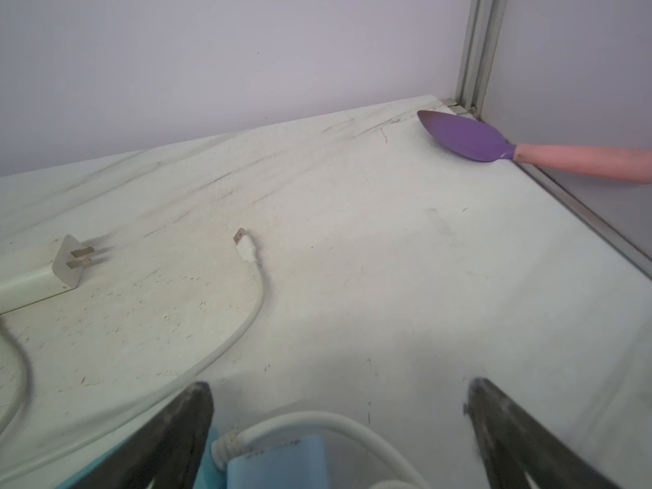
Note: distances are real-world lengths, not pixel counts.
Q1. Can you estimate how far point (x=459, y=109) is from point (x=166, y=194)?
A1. about 0.418 m

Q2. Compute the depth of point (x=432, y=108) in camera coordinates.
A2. about 0.375 m

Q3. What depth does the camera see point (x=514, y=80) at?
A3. about 0.341 m

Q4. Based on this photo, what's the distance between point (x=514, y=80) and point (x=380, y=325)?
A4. about 0.362 m

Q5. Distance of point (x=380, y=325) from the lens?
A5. about 0.178 m

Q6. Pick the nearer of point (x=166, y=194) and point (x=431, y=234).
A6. point (x=431, y=234)

